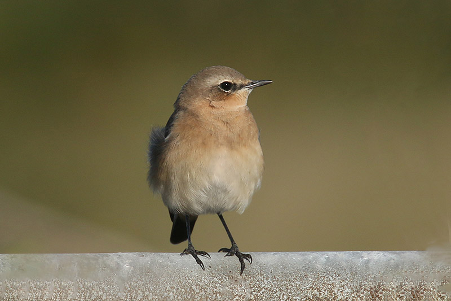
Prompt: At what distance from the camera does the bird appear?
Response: About 44.4 centimetres

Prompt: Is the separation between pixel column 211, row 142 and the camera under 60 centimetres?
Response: Yes

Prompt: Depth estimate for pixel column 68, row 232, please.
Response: About 60.1 centimetres

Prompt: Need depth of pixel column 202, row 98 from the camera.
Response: About 46.1 centimetres

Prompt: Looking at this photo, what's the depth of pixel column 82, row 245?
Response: About 59.3 centimetres

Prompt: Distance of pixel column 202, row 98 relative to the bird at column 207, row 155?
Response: About 3.8 centimetres

